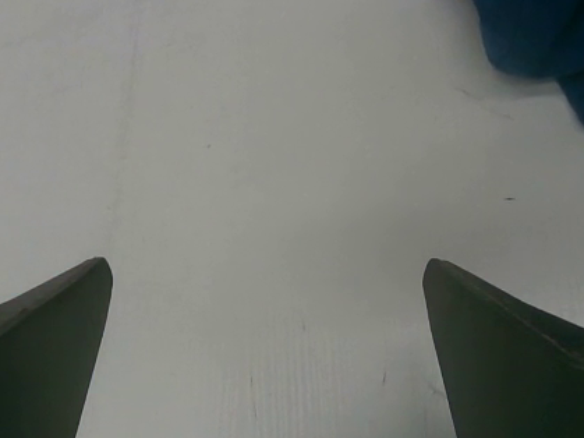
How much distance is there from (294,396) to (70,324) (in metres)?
0.22

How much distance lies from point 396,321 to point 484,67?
0.16 m

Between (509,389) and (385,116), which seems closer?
(509,389)

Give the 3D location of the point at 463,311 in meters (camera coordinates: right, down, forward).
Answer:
(0.038, 0.021, 0.123)

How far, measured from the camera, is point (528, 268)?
0.29 m

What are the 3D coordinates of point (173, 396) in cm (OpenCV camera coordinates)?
(-7.7, 11.5, 35.1)

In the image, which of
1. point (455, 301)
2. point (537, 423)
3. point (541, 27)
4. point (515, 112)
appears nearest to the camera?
point (537, 423)

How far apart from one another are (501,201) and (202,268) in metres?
0.20

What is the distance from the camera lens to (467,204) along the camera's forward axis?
0.31 meters

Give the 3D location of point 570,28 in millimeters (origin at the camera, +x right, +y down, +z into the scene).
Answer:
(133, -91, 263)

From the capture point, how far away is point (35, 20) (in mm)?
565

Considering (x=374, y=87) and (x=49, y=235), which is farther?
(x=49, y=235)

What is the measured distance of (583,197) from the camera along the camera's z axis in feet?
0.95

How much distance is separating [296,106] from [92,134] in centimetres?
19.4

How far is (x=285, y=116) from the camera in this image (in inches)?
15.20

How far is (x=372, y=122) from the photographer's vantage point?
0.36 m

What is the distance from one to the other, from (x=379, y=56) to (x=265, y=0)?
0.12m

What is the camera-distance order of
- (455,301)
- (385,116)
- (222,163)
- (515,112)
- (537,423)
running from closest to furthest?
1. (537,423)
2. (455,301)
3. (515,112)
4. (385,116)
5. (222,163)

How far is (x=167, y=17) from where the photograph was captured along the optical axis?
0.47 meters

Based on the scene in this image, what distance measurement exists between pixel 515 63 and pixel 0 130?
471mm

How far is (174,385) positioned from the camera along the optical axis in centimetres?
35.3

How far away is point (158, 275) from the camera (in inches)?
15.26

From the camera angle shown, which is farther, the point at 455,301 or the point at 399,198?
the point at 399,198
